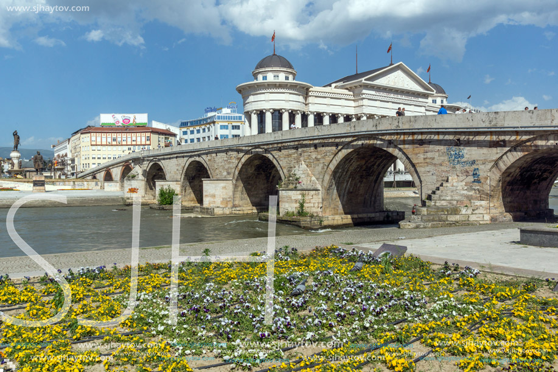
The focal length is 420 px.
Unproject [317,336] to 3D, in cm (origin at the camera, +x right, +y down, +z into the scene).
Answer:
(38, 149, 418)

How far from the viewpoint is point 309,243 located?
960cm

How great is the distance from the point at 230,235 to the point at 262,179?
33.7ft

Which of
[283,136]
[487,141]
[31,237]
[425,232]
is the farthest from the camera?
[283,136]

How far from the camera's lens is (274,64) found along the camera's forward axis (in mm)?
47219

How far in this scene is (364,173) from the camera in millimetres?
19938

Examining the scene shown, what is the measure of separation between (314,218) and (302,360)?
15154 mm

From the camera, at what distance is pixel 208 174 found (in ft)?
102

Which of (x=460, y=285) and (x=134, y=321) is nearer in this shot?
(x=134, y=321)

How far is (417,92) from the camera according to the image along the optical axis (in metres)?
51.4

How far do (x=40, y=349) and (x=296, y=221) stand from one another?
1484 centimetres

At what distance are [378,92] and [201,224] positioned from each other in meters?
34.1

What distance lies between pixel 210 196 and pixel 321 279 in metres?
20.2

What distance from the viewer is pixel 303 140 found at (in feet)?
66.2

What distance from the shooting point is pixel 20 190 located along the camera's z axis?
37000 mm

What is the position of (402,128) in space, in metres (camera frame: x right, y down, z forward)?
(4.54, -2.12, 15.59)

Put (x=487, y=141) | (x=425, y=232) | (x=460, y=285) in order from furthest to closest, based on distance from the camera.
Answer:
(x=487, y=141)
(x=425, y=232)
(x=460, y=285)

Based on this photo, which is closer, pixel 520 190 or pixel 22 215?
pixel 520 190

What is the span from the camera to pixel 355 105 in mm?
48625

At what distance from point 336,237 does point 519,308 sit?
6242mm

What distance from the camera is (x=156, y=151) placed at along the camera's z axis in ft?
117

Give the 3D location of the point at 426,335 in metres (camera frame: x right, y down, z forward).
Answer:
(1.43, 1.44, 4.11)

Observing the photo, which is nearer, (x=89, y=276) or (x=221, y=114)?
(x=89, y=276)
